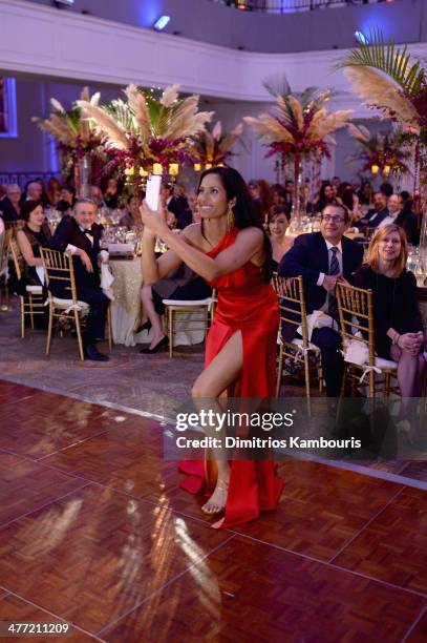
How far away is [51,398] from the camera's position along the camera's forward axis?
4746 millimetres

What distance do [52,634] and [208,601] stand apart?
544 mm

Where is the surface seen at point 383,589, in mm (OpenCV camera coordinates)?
(624, 984, 2611)

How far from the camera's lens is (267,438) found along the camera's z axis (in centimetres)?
359

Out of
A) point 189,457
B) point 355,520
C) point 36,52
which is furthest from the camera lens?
point 36,52

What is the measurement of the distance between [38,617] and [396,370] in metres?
2.28

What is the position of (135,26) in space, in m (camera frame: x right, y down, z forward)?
(-1.21, -4.59, 11.09)

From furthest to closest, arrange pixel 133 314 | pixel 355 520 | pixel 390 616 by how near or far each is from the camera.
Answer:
pixel 133 314, pixel 355 520, pixel 390 616

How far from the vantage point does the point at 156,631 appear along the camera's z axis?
2.37 metres

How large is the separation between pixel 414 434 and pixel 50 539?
2.11 metres

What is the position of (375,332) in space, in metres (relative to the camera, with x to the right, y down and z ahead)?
(0.90, 0.06, 3.95)

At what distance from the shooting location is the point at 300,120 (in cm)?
713

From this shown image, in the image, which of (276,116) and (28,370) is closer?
(28,370)

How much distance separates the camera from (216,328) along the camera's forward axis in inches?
123

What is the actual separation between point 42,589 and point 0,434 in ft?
5.50

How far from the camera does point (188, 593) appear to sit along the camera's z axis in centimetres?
258

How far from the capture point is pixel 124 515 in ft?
10.4

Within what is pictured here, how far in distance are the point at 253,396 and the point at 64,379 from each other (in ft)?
7.90

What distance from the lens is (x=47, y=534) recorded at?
300cm

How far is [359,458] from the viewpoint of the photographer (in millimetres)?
3797

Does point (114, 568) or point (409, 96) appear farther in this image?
point (409, 96)

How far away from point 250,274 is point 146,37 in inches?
371

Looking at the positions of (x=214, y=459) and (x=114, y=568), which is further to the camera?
(x=214, y=459)
